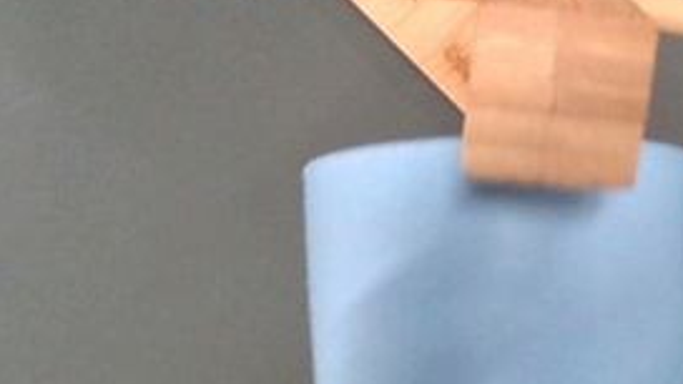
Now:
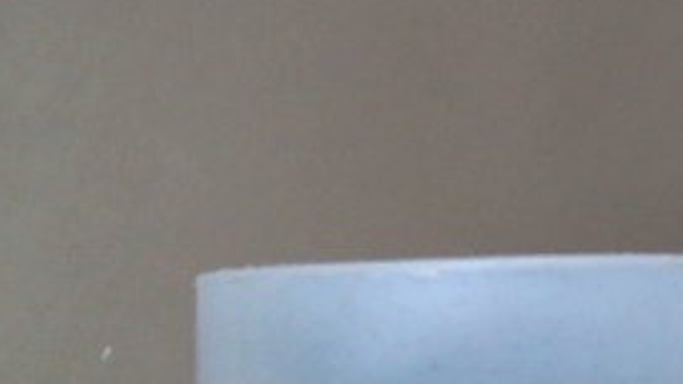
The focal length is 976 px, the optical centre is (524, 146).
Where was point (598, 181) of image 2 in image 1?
out of view
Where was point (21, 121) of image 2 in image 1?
out of view
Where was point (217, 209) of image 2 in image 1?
out of view
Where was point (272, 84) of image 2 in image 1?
out of view
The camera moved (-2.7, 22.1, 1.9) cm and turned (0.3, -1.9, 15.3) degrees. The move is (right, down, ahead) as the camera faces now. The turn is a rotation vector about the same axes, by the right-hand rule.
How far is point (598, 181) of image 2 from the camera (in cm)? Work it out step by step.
Match in image 1: out of view, so can't triangulate
Depth by eye ≈ 52.9 cm
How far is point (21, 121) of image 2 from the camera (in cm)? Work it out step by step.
Match in image 1: out of view, so can't triangulate
Depth by eye ≈ 50.1 cm
